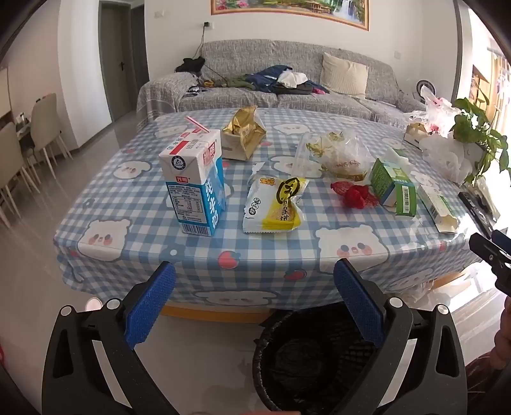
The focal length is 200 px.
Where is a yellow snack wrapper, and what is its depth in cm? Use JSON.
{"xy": [274, 206], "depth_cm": 25.7}
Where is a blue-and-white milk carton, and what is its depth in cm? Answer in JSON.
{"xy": [194, 182], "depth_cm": 17.5}
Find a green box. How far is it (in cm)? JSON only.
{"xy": [394, 187], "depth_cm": 24.1}
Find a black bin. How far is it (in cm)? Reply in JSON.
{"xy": [312, 361], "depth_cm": 42.8}
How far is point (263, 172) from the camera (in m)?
0.330
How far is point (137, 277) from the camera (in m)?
0.236
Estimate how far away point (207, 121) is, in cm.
53.7
